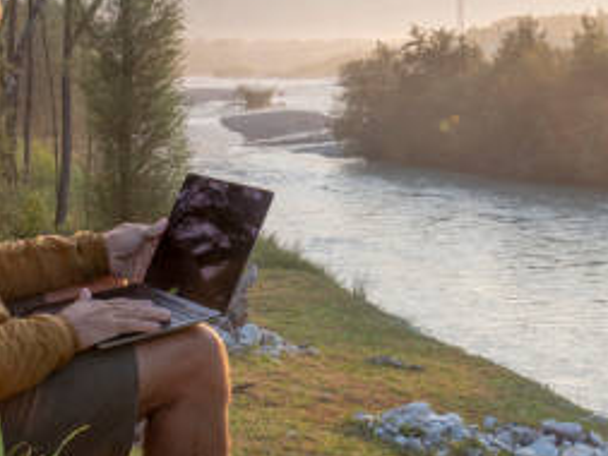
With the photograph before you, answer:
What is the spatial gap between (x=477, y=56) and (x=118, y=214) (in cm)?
4487

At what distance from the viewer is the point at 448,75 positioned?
58.0 m

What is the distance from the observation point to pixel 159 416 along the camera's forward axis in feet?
9.85

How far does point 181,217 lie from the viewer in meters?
3.46

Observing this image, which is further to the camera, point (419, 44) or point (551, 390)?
point (419, 44)

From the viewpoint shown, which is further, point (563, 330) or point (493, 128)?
point (493, 128)

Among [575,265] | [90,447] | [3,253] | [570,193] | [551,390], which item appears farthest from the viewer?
[570,193]

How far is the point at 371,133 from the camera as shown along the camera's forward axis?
5959cm

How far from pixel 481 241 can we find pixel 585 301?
8.30 metres

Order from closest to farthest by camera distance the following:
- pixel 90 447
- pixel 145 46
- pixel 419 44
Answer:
pixel 90 447
pixel 145 46
pixel 419 44

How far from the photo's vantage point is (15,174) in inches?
761

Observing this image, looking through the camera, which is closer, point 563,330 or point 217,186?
point 217,186

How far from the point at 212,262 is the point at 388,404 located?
8152 mm

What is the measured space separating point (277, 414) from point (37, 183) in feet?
71.0

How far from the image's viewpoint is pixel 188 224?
3455 mm

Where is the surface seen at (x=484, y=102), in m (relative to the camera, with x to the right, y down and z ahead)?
(8.81, -6.16, 53.21)

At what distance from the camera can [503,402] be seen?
1172 centimetres

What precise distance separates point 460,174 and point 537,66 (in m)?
6.36

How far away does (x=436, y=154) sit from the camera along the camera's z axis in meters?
55.2

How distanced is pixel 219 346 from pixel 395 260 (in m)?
22.7

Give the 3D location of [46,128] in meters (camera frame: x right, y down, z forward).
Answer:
(-11.42, -4.44, 48.94)

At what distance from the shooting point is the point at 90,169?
58.0ft

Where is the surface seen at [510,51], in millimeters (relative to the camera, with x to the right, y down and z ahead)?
(10377, -8861, 54622)
